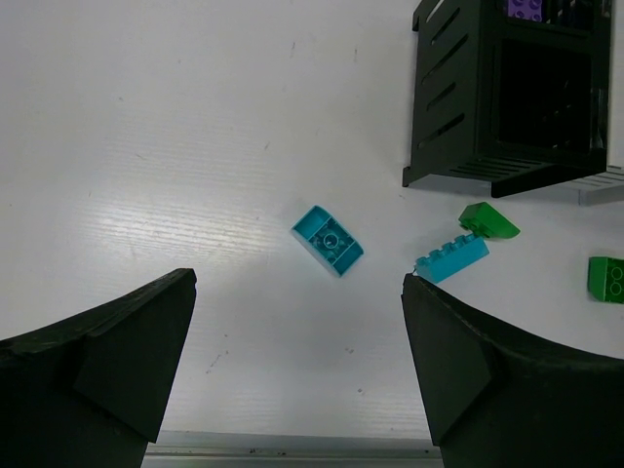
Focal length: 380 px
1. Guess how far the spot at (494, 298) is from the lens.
0.397 m
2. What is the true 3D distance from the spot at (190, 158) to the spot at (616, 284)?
0.452 m
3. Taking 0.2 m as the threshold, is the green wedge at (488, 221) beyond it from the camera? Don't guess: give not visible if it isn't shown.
yes
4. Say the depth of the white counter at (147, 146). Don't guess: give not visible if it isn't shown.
0.353 m
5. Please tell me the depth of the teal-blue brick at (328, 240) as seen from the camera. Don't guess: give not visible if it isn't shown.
0.343 m
